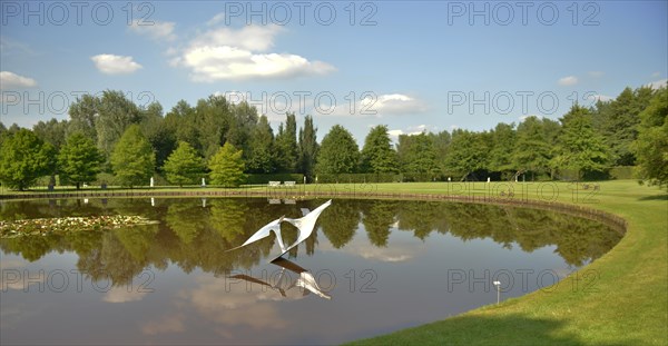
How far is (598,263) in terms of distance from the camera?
1434 cm

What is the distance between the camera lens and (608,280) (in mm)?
11930

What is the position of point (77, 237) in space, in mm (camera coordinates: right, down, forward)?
(-13080, 3291, 22359)

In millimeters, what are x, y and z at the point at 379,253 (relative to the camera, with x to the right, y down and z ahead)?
(1934, 3438, 18812)

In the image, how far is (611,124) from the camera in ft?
226

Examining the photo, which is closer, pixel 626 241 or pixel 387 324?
pixel 387 324

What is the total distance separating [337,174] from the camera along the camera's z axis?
236 ft

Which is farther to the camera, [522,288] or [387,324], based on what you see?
[522,288]

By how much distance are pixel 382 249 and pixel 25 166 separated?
5048cm

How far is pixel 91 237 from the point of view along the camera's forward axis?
73.1 feet

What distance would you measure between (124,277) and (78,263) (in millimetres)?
3635

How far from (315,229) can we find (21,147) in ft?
151

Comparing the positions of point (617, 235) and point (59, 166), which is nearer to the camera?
point (617, 235)

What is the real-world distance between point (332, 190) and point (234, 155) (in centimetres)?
1400

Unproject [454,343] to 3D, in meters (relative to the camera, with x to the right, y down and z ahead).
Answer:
(2.11, 2.97, 7.64)

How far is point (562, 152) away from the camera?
61.8 metres

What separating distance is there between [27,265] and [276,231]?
9.68 metres

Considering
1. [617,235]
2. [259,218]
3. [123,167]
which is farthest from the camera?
[123,167]

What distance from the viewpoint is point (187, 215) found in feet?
103

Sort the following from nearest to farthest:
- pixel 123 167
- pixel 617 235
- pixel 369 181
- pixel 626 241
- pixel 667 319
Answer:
pixel 667 319
pixel 626 241
pixel 617 235
pixel 123 167
pixel 369 181

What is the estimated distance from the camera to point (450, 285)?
539 inches

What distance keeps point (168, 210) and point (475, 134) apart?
56400 mm

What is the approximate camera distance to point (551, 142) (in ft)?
250
